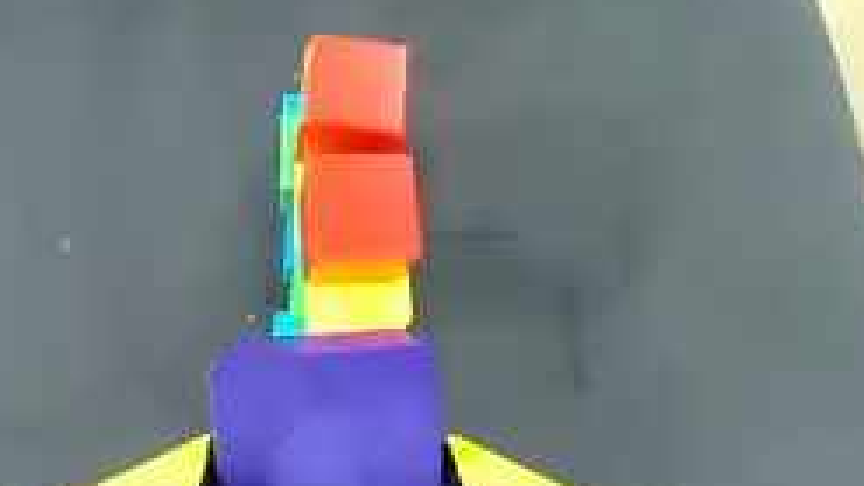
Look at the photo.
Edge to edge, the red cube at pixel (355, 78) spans 29 mm.
